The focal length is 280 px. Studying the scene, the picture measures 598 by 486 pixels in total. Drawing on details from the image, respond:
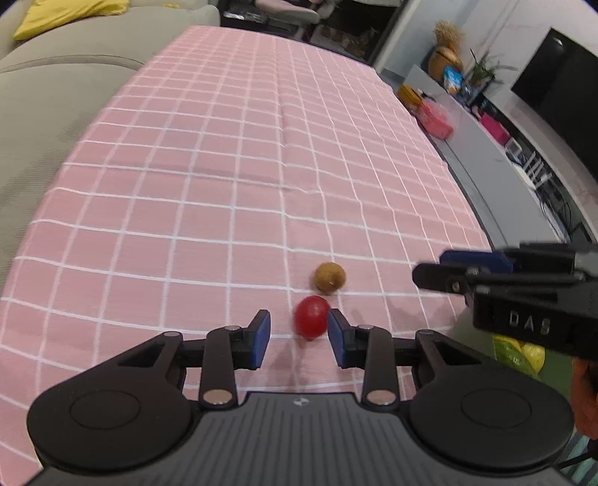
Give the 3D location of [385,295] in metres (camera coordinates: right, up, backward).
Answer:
(0.078, -0.042, -0.249)

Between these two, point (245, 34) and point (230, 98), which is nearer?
point (230, 98)

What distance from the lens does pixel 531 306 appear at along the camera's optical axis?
0.082 metres

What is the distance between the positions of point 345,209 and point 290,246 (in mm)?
87

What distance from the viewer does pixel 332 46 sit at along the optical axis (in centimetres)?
263.0

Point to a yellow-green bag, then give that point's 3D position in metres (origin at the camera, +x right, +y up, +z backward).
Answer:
(519, 353), at (0.158, -0.075, -0.145)

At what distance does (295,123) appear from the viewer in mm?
364

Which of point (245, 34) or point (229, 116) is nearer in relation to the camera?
point (229, 116)

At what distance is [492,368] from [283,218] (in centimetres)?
21.8

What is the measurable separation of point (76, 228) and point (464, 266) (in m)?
0.286

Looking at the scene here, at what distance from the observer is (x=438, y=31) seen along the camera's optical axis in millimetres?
1760

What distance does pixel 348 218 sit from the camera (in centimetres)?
28.9

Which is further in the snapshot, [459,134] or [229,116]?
[459,134]

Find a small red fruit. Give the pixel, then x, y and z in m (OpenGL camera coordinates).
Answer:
(310, 317), at (0.006, -0.047, -0.190)

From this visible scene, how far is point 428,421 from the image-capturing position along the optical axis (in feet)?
0.157

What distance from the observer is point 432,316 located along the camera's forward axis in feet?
0.838

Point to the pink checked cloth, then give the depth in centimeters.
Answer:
(224,168), 26.9 centimeters

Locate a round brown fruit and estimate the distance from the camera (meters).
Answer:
(329, 277), 0.216 meters

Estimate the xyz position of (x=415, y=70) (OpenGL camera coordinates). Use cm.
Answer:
(111.6, 175.5, -212.9)

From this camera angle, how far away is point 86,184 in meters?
0.201

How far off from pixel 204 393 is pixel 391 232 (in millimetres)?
279
